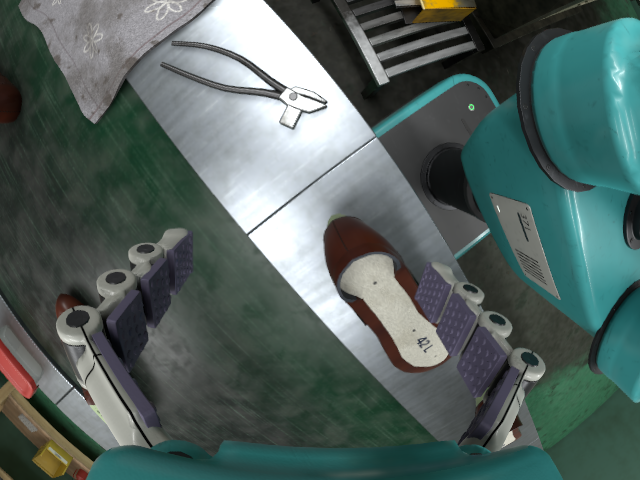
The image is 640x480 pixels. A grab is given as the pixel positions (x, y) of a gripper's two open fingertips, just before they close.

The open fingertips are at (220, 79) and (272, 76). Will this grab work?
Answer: No

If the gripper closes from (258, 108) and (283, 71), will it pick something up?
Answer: Yes

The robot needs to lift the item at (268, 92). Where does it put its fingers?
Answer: [[225, 103], [254, 51]]

